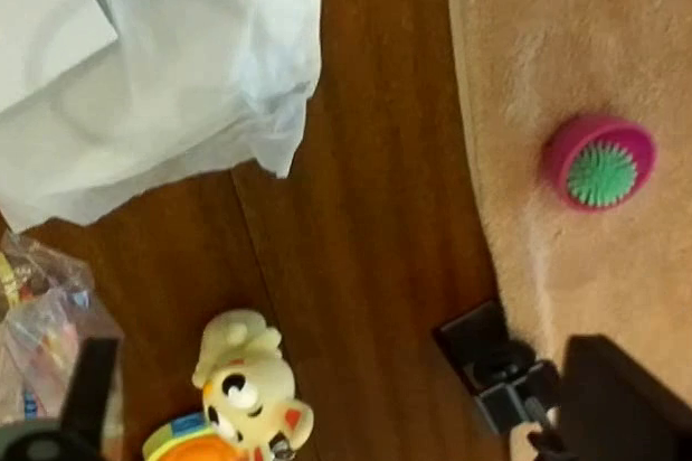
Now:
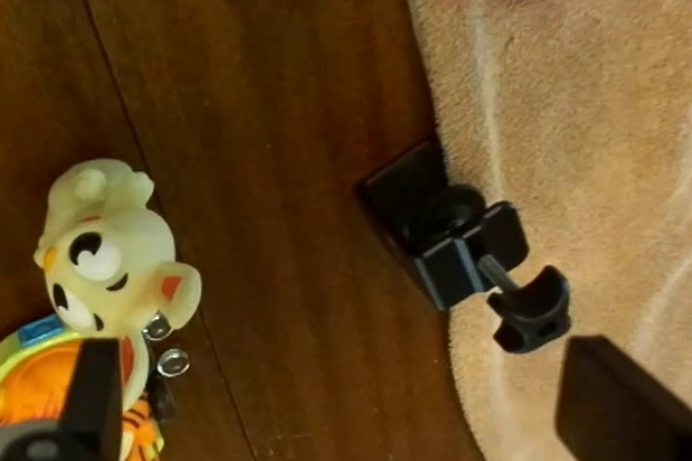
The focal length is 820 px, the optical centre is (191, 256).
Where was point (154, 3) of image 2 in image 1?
[289, 211]
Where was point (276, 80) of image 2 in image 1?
[374, 258]
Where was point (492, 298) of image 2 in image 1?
[532, 434]
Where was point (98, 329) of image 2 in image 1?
[239, 440]
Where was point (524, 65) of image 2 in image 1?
[571, 249]
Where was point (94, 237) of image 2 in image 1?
[240, 377]
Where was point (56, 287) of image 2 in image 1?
[210, 407]
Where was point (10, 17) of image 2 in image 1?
[190, 220]
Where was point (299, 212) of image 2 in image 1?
[386, 347]
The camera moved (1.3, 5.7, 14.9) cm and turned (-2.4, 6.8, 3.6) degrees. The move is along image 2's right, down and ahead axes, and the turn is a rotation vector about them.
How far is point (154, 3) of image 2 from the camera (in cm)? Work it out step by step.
Match in image 1: (289, 211)
Lens distortion: small
Without the rotation = (289, 211) rotated by (2.4, -6.8, -3.6) degrees = (187, 174)
Shift in y = 174 - 3 = 171 px
Pixels from centre = 174 - 256 = -82 px
Depth = (focal length * move down - pixels from centre * move ahead) / shift = (820 * 5.7 - (-82) * 14.9) / 171 = (4674 - (-1221.8)) / 171 = 5895.8 / 171 = 34.5 cm
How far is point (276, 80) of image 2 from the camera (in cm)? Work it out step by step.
Match in image 1: (374, 258)
Lens distortion: small
Without the rotation = (374, 258) rotated by (2.4, -6.8, -3.6) degrees = (273, 216)
Shift in y = 216 - 80 = 136 px
Pixels from centre = 216 - 256 = -40 px
Depth = (focal length * move down - pixels from centre * move ahead) / shift = (820 * 5.7 - (-40) * 14.9) / 136 = (4674 - (-596)) / 136 = 5270 / 136 = 38.8 cm
